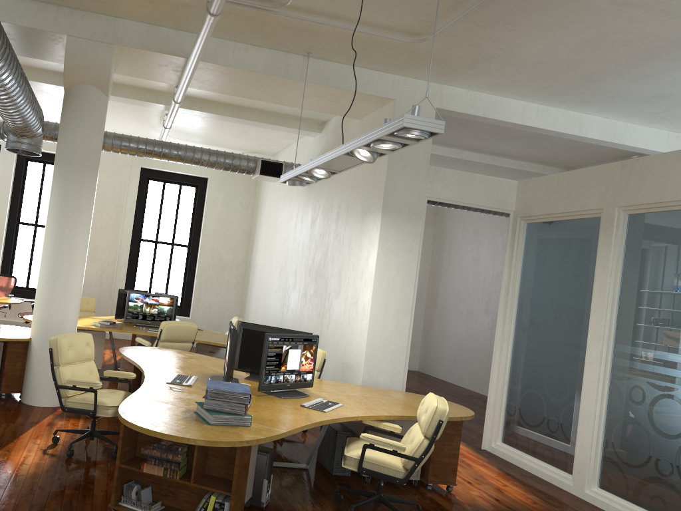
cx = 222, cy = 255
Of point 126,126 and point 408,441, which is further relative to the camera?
point 126,126

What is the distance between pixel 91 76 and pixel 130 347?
3.18 metres

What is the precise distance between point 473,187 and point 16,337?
19.0ft

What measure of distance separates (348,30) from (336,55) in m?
0.69

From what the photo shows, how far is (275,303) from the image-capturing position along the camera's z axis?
437 inches

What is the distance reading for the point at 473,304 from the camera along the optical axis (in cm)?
1283

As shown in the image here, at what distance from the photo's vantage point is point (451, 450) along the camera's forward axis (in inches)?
217

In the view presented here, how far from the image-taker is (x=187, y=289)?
13.9 metres

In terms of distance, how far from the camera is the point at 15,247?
13267mm

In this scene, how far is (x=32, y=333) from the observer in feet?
22.3

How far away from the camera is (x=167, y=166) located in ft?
44.6

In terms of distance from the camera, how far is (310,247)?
31.3 feet

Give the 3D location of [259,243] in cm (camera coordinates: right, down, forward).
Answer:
(80, -26, 1301)

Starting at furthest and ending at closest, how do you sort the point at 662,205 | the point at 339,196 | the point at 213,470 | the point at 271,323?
the point at 271,323 > the point at 339,196 > the point at 662,205 > the point at 213,470

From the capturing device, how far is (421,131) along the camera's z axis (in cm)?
399

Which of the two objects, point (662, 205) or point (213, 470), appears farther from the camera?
point (662, 205)

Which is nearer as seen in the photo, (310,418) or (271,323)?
(310,418)

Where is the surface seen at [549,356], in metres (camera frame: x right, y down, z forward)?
(3.70, 1.15, 6.67)

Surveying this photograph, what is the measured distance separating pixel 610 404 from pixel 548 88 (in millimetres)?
3643

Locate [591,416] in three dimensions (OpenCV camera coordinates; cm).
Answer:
(369, 161, 590)

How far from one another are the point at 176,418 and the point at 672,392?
14.6ft

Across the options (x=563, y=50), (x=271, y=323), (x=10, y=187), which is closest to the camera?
(x=563, y=50)

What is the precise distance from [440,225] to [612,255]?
8794mm
